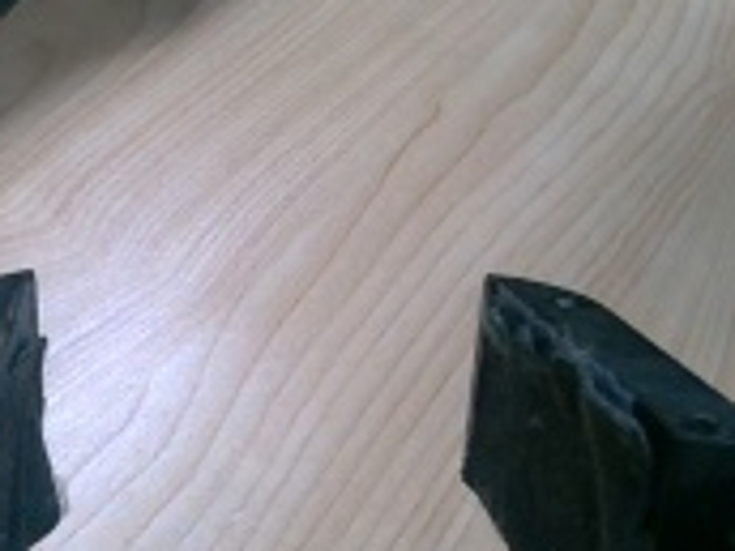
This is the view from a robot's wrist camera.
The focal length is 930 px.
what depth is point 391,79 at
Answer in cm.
Depth: 32.0 cm.
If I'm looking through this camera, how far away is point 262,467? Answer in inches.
Maybe 8.4 in.
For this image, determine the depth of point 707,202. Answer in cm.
Point 707,202 sits about 35.4 cm away.
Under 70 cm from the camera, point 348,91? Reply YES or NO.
YES
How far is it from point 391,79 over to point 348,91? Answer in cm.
They're about 2.0 cm apart.
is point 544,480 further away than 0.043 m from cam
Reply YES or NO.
YES
